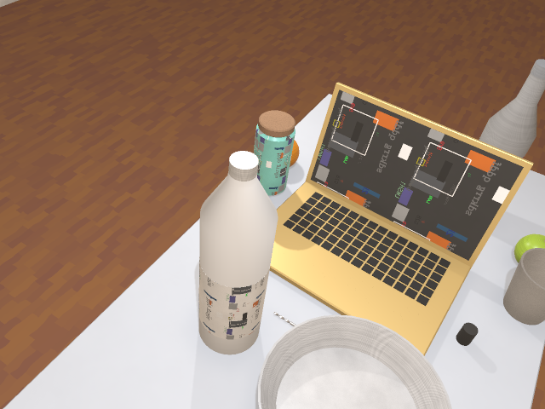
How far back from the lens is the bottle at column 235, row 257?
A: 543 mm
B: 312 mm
A
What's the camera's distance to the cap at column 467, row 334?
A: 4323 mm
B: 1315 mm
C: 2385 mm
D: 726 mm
D
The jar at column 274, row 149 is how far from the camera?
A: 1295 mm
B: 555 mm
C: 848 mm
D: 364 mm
C
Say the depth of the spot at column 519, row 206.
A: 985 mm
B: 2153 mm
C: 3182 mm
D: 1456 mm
A
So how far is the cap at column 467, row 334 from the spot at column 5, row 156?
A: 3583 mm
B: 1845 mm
B
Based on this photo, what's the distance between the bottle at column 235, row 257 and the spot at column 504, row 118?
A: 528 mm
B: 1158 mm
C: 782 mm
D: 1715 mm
A
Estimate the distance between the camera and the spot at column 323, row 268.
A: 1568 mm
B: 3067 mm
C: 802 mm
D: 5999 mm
C
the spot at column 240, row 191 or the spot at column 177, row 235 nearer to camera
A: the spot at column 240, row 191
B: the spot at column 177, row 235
A
